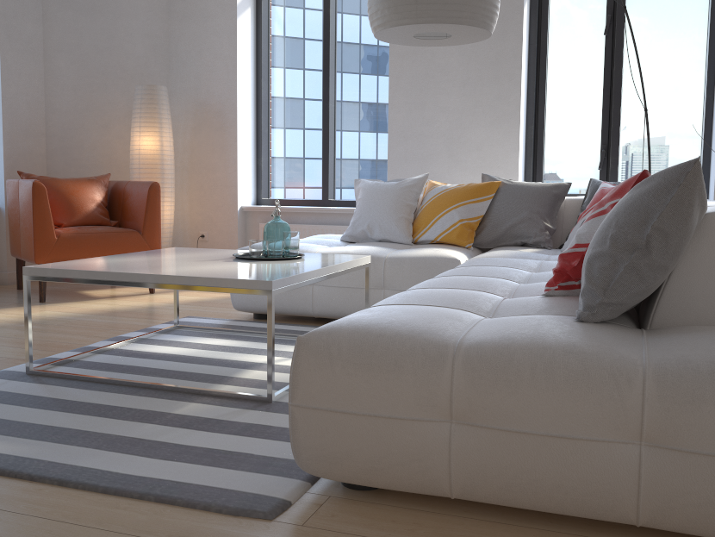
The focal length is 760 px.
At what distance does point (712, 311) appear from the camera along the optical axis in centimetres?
203

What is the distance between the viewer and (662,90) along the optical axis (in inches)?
222

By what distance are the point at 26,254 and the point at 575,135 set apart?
13.3 ft

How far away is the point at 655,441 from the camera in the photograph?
5.35 feet

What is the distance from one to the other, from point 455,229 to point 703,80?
248 cm

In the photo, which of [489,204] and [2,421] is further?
[489,204]

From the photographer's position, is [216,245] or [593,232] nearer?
[593,232]

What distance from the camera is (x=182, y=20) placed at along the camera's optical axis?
6.36 metres

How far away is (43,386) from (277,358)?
38.6 inches

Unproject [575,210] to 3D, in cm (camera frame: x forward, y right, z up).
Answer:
(458, 130, 35)

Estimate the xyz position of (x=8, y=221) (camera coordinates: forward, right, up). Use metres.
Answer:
(5.75, -2.65, 0.36)

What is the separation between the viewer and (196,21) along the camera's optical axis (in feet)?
20.7

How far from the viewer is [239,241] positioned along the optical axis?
6424mm

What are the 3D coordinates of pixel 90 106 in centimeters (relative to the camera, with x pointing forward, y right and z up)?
(621, -218, 132)

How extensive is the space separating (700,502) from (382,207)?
3.26 metres

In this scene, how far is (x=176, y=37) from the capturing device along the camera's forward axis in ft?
21.0

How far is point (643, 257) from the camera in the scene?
1.92 meters

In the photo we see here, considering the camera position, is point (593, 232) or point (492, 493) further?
point (593, 232)

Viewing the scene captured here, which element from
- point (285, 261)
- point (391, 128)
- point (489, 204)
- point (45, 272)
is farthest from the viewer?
point (391, 128)

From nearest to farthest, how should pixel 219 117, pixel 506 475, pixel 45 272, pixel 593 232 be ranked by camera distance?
pixel 506 475 → pixel 593 232 → pixel 45 272 → pixel 219 117

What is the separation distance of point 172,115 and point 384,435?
5224 millimetres

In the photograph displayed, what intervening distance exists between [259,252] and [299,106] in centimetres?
348

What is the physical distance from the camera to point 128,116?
6345mm
